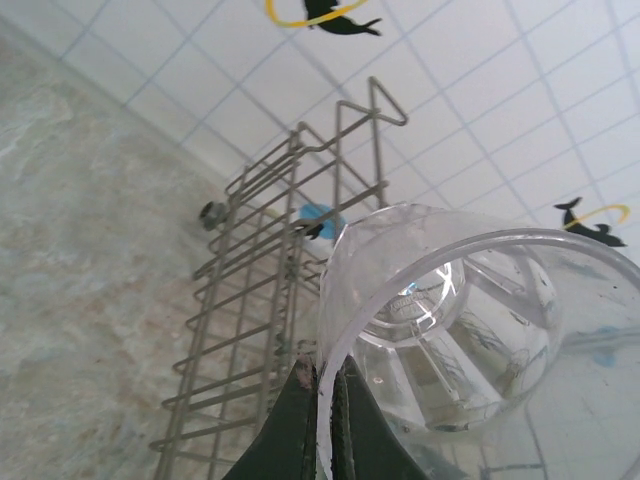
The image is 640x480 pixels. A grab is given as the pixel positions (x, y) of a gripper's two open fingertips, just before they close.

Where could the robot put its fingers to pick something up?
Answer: [[205, 203], [235, 230]]

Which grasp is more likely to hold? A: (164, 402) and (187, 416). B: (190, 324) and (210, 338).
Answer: A

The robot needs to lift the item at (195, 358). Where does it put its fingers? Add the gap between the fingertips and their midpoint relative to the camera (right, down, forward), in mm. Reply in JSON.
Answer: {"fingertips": [[162, 375], [206, 411]], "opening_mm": 52, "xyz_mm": [-117, 133, 342]}

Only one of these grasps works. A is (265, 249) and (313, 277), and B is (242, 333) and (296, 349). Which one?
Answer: B

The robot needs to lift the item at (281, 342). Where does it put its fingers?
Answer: [[242, 323], [297, 353]]

